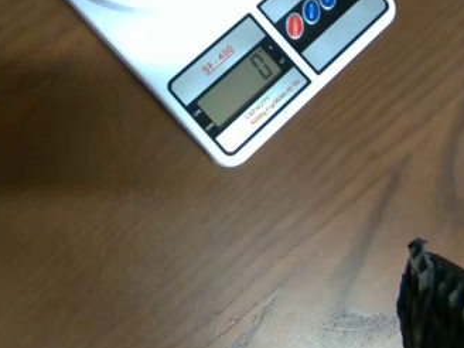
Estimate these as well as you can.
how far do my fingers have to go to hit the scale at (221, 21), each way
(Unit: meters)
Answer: Should be 0.02 m right, 0.00 m up and 0.19 m forward.
